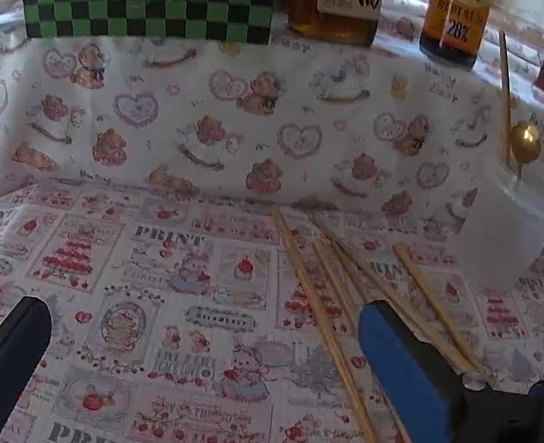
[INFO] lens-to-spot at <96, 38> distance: 21.9 cm
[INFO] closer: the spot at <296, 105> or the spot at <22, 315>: the spot at <22, 315>
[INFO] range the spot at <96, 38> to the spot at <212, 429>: 26.7 cm
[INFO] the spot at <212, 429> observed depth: 16.9 cm
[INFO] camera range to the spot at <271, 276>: 26.3 cm
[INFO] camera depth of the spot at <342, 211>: 33.7 cm
